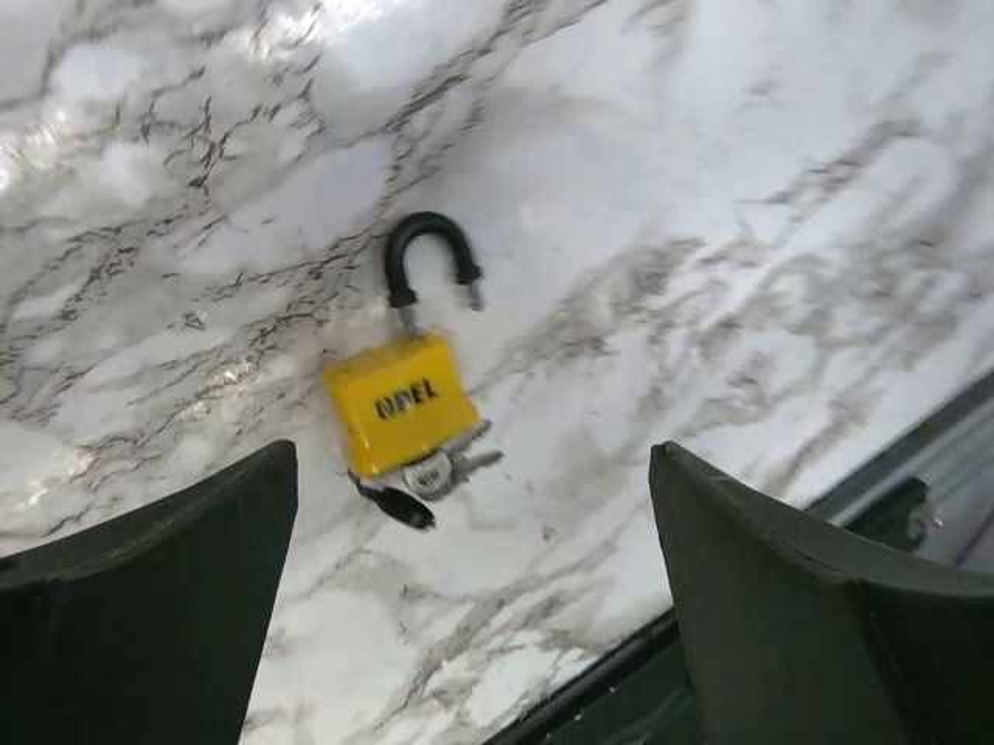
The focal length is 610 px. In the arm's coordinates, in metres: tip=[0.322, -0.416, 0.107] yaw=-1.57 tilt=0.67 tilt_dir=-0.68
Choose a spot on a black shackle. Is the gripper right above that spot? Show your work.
Black shackle: at (423, 224)
Going straight down, the gripper lands at: (397, 375)
Offset right in the image ≈ 0.017 m
Offset up in the image ≈ 0.047 m
Image right, in the arm's axes = (cos(yaw), sin(yaw)) = (cos(-1.57), sin(-1.57)) = (0.001, -1.000)
Image up, in the arm's axes = (-sin(yaw), cos(yaw)) = (1.000, 0.001)
Move = offset right · image right + offset up · image up = 0.017 · (0.001, -1.000) + 0.047 · (1.000, 0.001) = (0.047, -0.017) m
Target = tip + move = (0.322, -0.416) + (0.047, -0.017) = (0.369, -0.433) m
Length of the move = √(0.047² + (-0.017)²) = 0.050 m
Lined up (within 0.02 m)? 0.050 ≥ 0.02, so no
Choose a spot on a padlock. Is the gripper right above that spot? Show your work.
Padlock: at (409, 419)
Going straight down, the gripper lands at: (397, 375)
Offset right in the image ≈ 0.002 m
Offset up in the image ≈ -0.016 m
Image right, in the arm's axes = (cos(yaw), sin(yaw)) = (cos(-1.57), sin(-1.57)) = (0.001, -1.000)
Image up, in the arm's axes = (-sin(yaw), cos(yaw)) = (1.000, 0.001)
Move = offset right · image right + offset up · image up = 0.002 · (0.001, -1.000) + (-0.016) · (1.000, 0.001) = (-0.016, -0.002) m
Target = tip + move = (0.322, -0.416) + (-0.016, -0.002) = (0.306, -0.418) m
Length of the move = √((-0.016)² + (-0.002)²) = 0.016 m
Lined up (within 0.02 m)? 0.016 < 0.02, so yes
